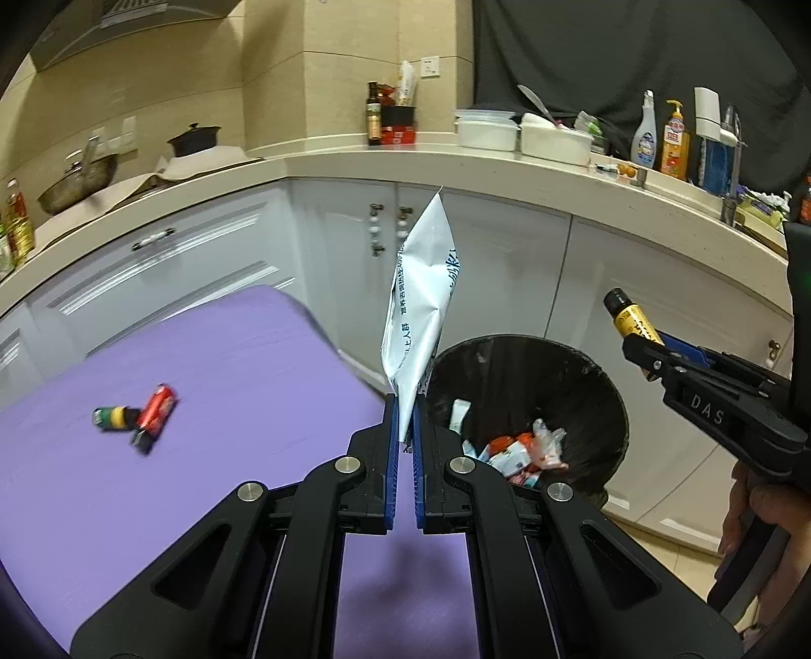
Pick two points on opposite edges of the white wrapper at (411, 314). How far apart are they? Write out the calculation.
Actual size ≈ 2.6 cm
Edges: (388, 308), (443, 323)
Size in pixels = sqrt((443 - 388)^2 + (323 - 308)^2) = 57 px
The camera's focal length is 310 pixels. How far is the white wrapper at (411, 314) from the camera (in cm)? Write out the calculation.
Depth = focal length * actual size / size in pixels = 310 * 2.6 / 57 = 14.1 cm
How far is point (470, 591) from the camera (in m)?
0.132
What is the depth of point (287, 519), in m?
0.062
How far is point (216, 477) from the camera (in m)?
0.188
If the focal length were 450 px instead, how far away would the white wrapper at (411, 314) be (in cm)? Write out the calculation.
Depth = focal length * actual size / size in pixels = 450 * 2.6 / 57 = 20.5 cm
